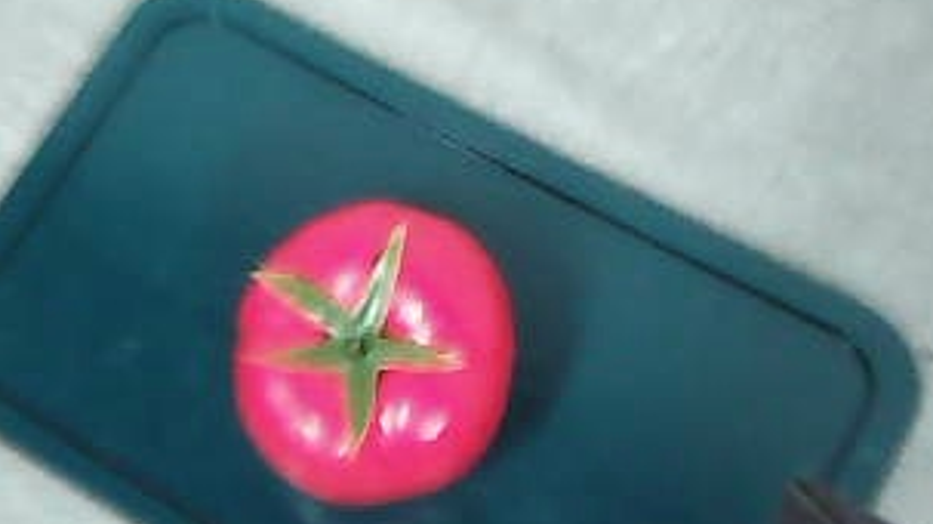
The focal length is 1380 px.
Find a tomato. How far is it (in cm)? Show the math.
Position in the image: (374, 352)
Edge pixels: (374, 201), (374, 503)
Size in the image = 503 − 201 = 302 px
Actual size ≈ 7.9 cm
Depth = focal length × actual size / size in the image = 1380 × 7.9 / 302 = 36.1 cm
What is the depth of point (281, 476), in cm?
40.4
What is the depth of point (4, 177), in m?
0.447
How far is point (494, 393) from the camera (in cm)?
35.7
